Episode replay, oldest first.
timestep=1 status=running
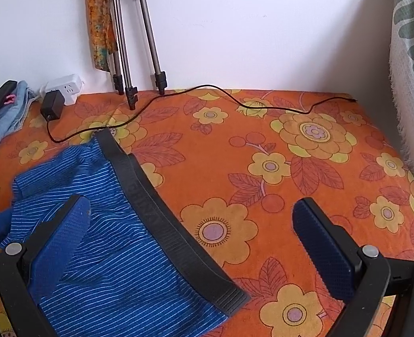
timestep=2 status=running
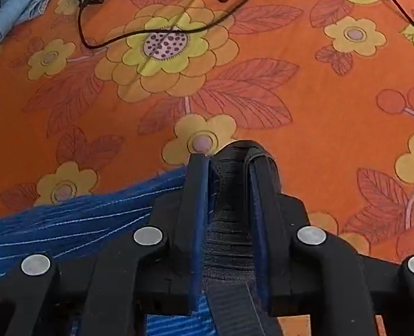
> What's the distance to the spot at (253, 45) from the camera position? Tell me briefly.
36.4 centimetres or so.
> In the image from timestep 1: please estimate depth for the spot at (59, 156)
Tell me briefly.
37.5 centimetres or so.
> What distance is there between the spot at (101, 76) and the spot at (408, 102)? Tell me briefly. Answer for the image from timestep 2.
I'd say 31.9 centimetres.
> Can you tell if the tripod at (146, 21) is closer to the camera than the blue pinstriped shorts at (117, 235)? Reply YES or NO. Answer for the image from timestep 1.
NO
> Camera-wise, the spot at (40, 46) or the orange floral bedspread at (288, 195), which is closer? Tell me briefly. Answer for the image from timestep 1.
the orange floral bedspread at (288, 195)
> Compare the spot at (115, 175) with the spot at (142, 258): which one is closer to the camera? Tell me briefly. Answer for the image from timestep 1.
It's the spot at (142, 258).
